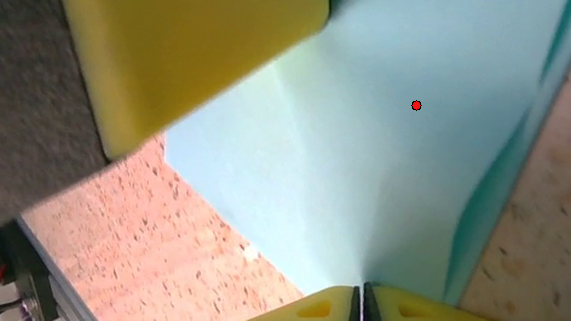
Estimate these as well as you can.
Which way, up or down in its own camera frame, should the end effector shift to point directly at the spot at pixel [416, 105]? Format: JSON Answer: {"result": "up"}
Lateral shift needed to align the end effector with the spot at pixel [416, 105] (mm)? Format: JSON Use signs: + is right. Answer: {"right_mm": 8}
